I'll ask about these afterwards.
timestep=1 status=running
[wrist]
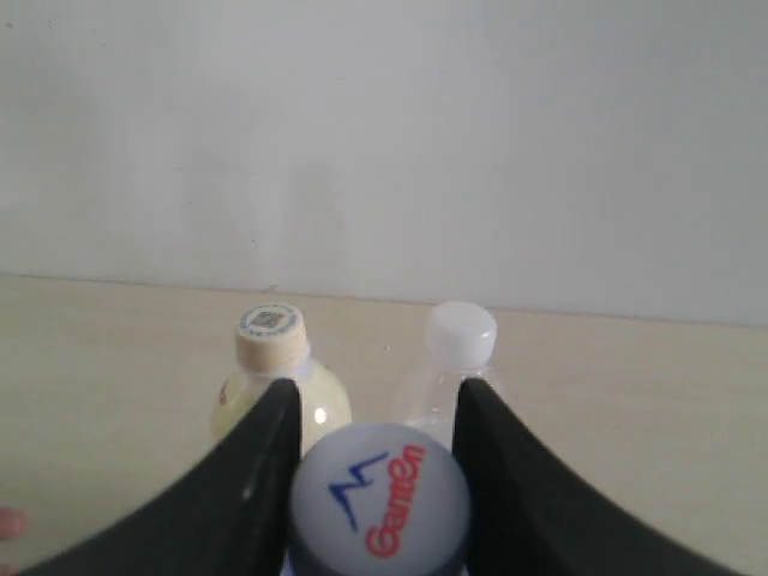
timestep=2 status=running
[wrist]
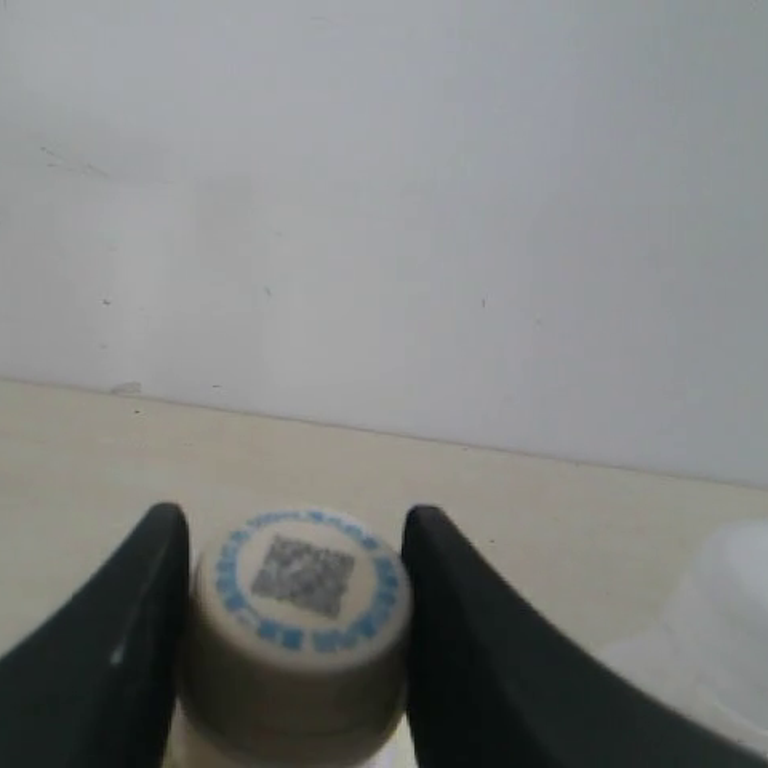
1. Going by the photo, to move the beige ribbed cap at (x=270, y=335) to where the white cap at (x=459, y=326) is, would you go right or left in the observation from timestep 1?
right
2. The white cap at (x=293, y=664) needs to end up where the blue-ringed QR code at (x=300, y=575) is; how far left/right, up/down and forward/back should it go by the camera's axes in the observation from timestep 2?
right: 1 mm, up: 7 mm, forward: 11 mm
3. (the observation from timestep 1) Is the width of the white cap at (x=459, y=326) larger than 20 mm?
yes
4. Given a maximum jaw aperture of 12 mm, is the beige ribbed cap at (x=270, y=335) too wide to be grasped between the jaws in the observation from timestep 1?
yes
